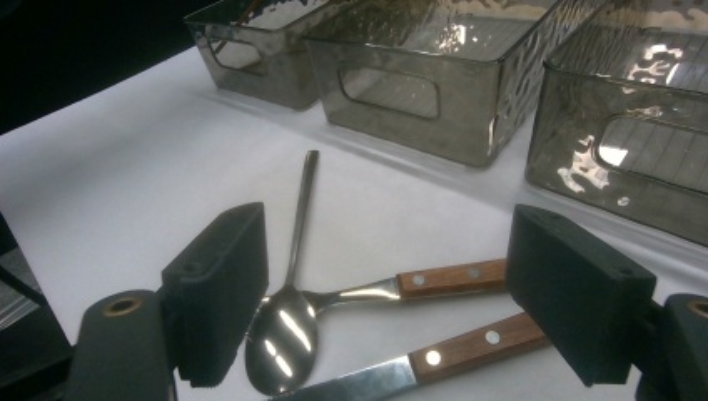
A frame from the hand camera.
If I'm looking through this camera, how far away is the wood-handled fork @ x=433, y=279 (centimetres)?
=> Roughly 17.8 centimetres from the viewpoint.
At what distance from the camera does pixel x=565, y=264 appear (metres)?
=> 0.077 metres or so.
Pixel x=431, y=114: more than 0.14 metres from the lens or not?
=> Yes.
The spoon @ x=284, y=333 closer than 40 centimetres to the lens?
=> Yes.
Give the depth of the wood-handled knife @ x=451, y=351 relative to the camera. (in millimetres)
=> The depth is 155 millimetres.
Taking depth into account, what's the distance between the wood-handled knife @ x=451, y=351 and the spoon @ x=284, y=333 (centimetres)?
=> Somewhere around 8.1 centimetres.
